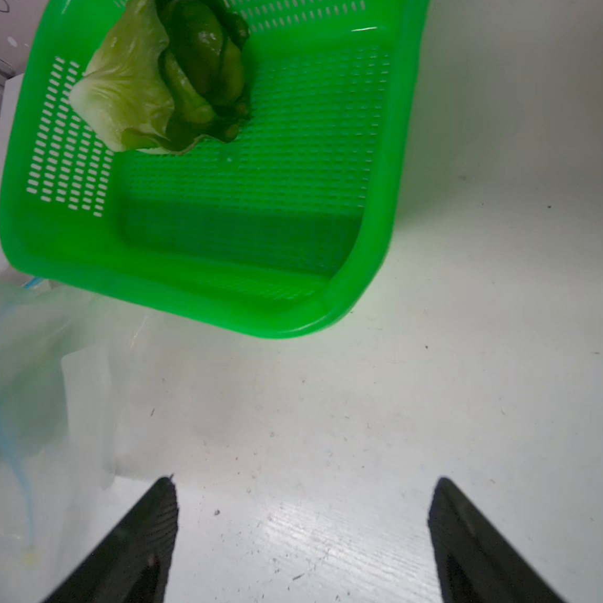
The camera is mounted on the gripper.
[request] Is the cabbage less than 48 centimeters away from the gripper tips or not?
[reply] yes
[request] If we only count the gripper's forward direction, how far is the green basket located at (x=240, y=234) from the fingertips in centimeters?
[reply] 24.6 centimeters
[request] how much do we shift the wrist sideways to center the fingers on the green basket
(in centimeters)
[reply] 5.6 centimeters left
